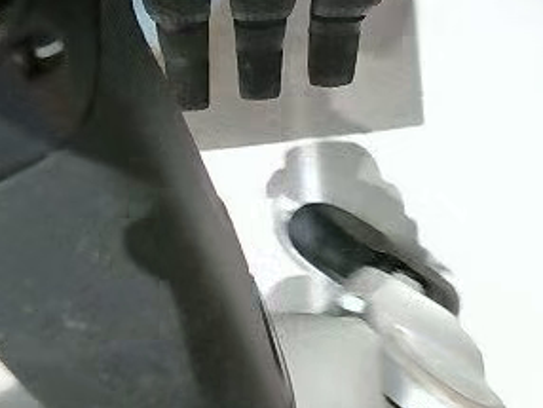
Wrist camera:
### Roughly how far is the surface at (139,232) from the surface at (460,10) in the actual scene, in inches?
About 25.6 inches apart.

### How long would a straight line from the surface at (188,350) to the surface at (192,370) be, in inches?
Looks like 0.2 inches.

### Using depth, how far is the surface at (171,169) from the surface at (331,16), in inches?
Best guess: 4.3 inches.

